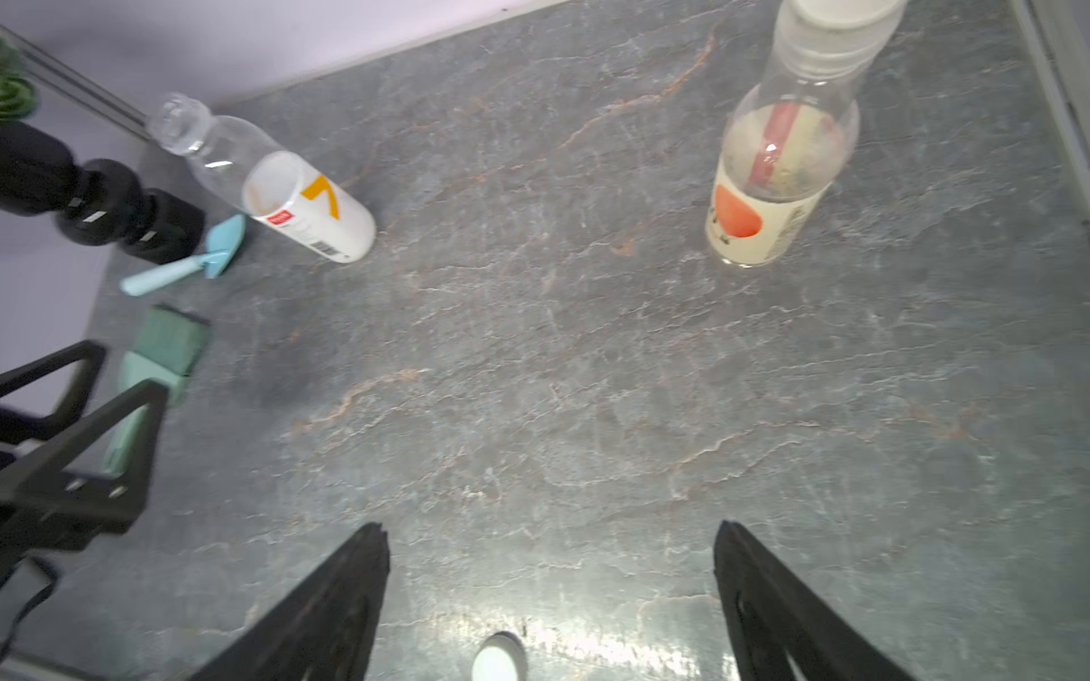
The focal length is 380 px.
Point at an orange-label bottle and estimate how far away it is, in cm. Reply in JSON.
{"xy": [767, 188], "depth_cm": 21.2}
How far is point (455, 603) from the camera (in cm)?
31.6
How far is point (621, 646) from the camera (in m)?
0.28
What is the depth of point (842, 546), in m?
0.25
